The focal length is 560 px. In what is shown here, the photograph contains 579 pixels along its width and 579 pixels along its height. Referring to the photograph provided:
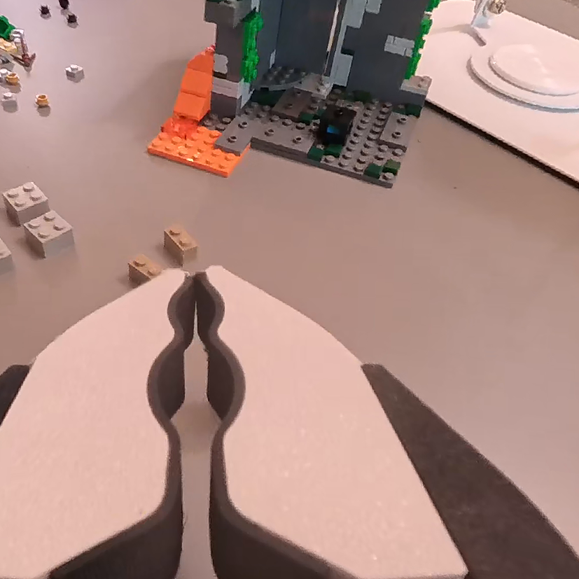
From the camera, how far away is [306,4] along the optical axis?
1.121 ft

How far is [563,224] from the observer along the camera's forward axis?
0.315 meters

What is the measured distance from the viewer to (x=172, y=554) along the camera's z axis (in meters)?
0.071

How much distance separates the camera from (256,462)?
7.7cm

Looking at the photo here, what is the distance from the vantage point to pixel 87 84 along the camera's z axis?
0.342m

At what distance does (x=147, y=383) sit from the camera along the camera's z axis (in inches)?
3.49

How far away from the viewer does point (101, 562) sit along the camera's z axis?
62 millimetres

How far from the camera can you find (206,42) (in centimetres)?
40.2

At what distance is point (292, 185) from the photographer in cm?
30.3
